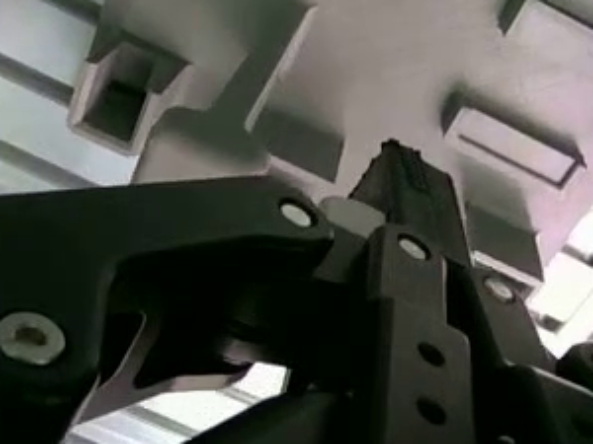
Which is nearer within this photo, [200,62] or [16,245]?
[16,245]

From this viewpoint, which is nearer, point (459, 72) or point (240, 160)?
point (240, 160)

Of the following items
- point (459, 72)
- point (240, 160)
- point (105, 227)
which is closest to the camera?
point (105, 227)

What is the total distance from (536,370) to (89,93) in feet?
0.760

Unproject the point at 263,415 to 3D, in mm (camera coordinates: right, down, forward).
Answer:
(-3, 21, 85)

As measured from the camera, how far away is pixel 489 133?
307 mm

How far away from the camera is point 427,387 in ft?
0.291

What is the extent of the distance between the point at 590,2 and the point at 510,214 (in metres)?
0.093

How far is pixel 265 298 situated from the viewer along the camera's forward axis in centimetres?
11.7

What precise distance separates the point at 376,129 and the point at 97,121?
11.0cm

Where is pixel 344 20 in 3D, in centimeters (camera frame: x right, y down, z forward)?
(1.9, -7.8, 30.4)

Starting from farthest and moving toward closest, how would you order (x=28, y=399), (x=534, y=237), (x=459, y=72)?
(x=534, y=237) > (x=459, y=72) > (x=28, y=399)

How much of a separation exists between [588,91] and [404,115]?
73 mm

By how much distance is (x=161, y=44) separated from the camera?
1.051ft

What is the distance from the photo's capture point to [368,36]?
306 mm

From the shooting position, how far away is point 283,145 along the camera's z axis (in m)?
0.305

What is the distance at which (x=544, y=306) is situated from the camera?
36.2 cm

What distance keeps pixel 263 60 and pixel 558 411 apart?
6.87 inches

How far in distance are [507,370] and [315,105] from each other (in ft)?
0.750

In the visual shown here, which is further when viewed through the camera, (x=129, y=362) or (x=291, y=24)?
(x=291, y=24)

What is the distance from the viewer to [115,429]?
1.445 feet

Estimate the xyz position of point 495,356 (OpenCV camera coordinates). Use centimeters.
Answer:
(2.8, 1.9, 10.9)

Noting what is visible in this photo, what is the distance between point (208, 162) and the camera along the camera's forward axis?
187 mm
